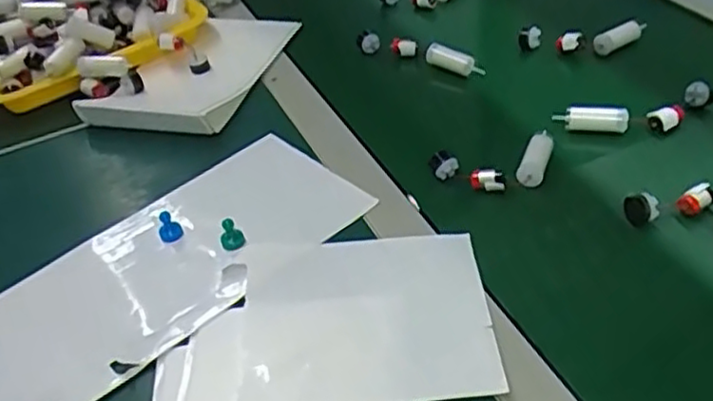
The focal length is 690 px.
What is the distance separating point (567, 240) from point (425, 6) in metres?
0.408

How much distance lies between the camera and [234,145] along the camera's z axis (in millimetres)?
660

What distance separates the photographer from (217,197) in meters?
0.611

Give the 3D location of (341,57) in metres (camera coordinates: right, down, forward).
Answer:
(-0.017, -0.163, 0.788)

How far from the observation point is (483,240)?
0.566 m

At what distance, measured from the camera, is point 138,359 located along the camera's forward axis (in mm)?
473

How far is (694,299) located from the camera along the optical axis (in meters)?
0.491

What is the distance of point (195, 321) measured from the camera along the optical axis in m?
0.496

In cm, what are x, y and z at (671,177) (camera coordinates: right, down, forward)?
(26.6, -2.0, 58.2)

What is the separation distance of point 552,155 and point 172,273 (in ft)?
1.083

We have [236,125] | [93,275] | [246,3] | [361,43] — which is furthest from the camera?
[246,3]

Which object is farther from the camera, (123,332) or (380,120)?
(380,120)

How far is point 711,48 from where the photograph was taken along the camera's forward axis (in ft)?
2.322

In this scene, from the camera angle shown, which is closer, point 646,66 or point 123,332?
point 123,332

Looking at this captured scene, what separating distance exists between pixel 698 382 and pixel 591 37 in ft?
1.233

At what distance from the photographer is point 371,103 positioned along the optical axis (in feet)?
2.524

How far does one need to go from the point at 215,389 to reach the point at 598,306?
0.952ft

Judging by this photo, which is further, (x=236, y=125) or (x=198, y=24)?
(x=198, y=24)

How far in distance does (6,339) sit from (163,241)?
135mm

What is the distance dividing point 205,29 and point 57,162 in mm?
237

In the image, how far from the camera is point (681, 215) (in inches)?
21.15

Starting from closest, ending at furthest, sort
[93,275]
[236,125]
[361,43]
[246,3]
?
[93,275]
[236,125]
[361,43]
[246,3]

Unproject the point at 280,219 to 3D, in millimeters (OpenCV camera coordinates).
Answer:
(-62, 15, 566)
